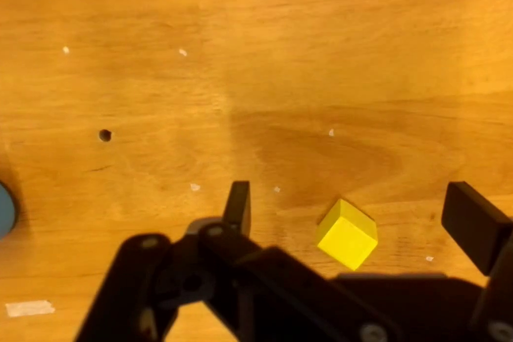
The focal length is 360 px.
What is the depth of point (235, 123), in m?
0.260
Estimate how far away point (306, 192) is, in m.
0.270
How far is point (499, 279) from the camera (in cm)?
8.7
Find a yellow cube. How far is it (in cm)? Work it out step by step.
Position in the image: (347, 236)
Edges: (323, 217), (370, 252)
Apparent size = sqrt((370 - 323)**2 + (252 - 217)**2) = 59 px
True size ~ 4.1 cm
Depth = focal length * true size / apparent size = 360 * 4.1 / 59 = 25.0 cm
